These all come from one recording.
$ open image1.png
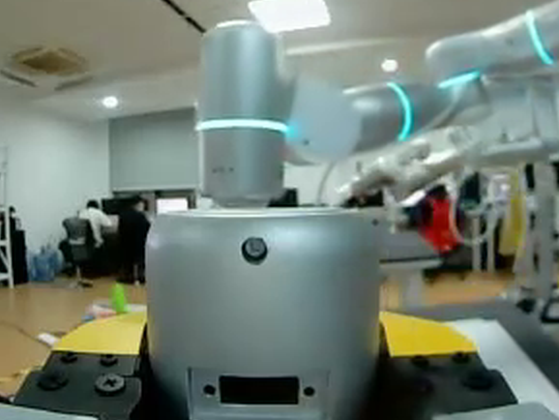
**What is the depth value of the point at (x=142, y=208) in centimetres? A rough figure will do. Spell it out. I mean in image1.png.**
Five hundred fifty-eight centimetres.

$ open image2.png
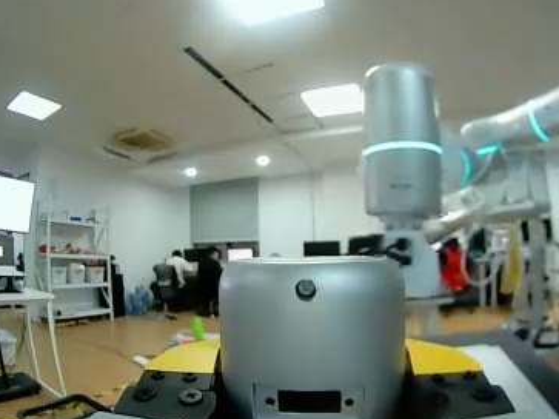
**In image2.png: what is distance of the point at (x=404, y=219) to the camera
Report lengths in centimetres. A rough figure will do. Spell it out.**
Thirty-five centimetres.

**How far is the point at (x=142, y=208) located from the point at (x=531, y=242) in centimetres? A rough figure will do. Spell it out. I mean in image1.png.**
Four hundred ninety-one centimetres.

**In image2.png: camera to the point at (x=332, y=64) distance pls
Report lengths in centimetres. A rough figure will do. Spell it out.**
Two hundred sixty-eight centimetres.

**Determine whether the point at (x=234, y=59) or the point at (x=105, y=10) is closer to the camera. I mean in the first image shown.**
The point at (x=234, y=59).

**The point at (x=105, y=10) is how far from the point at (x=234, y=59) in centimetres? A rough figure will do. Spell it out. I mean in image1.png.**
Three hundred eighteen centimetres.

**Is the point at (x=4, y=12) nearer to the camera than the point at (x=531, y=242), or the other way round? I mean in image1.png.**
The point at (x=531, y=242).

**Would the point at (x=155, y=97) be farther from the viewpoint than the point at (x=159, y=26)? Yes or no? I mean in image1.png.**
Yes.

